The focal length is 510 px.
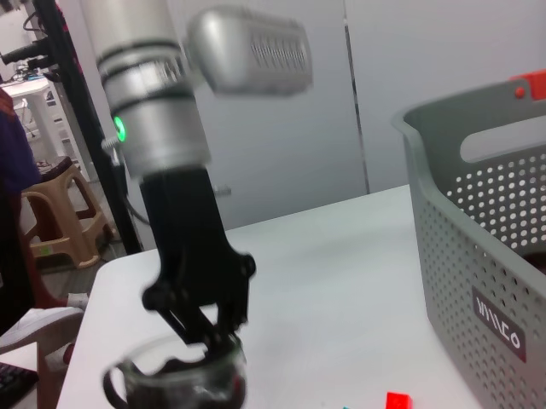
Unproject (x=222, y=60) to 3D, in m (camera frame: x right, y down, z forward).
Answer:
(-0.034, -0.090, 0.316)

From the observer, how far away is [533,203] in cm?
48.4

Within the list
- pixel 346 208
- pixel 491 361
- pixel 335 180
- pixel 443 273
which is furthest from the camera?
pixel 335 180

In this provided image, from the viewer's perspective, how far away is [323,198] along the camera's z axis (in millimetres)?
841

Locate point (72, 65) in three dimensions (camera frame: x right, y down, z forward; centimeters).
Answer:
(-41.3, -28.6, 104.6)

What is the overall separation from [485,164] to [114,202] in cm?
88.7

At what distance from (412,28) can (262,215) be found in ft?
1.177

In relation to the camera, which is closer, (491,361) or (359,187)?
(491,361)

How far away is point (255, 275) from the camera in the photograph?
605mm

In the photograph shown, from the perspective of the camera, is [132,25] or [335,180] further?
[335,180]

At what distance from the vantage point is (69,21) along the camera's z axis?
2.280 feet

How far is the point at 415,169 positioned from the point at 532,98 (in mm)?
162

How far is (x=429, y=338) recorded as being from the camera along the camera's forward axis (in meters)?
0.451

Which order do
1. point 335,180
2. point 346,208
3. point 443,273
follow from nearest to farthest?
point 443,273
point 346,208
point 335,180

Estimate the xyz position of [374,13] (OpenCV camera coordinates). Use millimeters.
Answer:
(135, -274, 733)

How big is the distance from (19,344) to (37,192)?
1462mm

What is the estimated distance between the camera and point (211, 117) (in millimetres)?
768

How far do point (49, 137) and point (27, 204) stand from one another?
51.22 inches

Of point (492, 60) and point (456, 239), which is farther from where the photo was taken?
point (492, 60)

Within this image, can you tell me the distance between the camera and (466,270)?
0.331 meters

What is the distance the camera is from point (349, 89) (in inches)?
30.49

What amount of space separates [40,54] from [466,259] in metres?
1.243

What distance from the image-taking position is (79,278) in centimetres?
229.2
